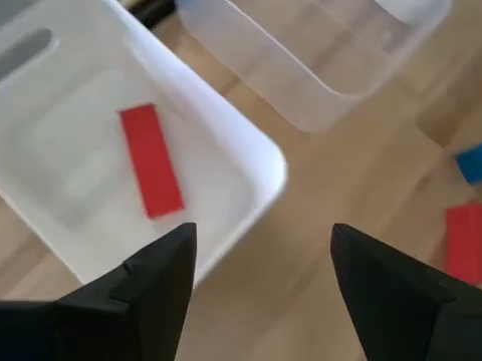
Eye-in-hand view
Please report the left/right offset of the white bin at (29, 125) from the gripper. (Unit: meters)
Left by 0.182 m
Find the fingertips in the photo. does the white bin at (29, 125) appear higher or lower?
Higher
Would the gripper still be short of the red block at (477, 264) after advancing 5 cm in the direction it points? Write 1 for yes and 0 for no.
1
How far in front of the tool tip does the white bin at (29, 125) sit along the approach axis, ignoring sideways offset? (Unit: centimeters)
16.6 cm
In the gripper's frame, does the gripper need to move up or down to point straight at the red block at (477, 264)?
Down
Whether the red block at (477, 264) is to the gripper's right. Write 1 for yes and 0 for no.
1
